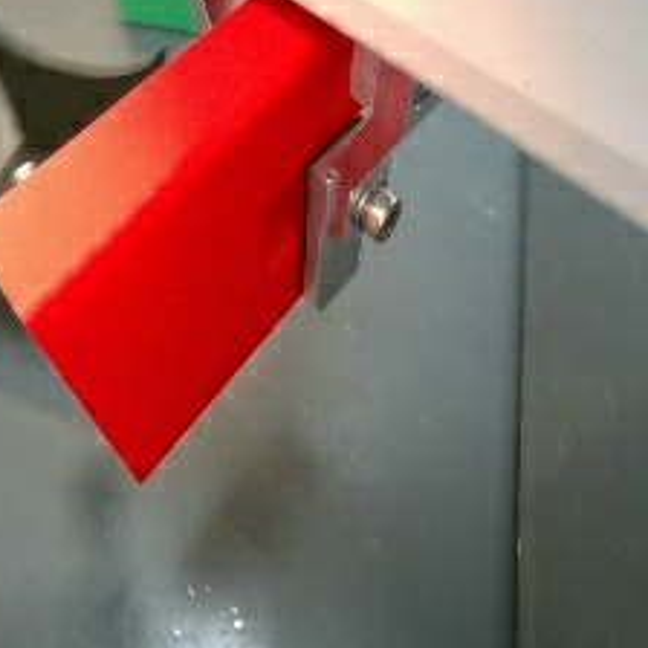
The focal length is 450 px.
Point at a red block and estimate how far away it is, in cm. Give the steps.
Position in the image: (157, 250)
Endpoints: (49, 357), (353, 108)
Size in pixels = √((353 - 49)² + (357 - 108)²) = 393 px
True size ≈ 8.8 cm
Depth = focal length · true size / size in pixels = 450 · 8.8 / 393 = 10.1 cm
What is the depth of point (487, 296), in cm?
25.6
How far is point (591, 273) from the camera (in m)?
0.22
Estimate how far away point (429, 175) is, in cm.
29.7
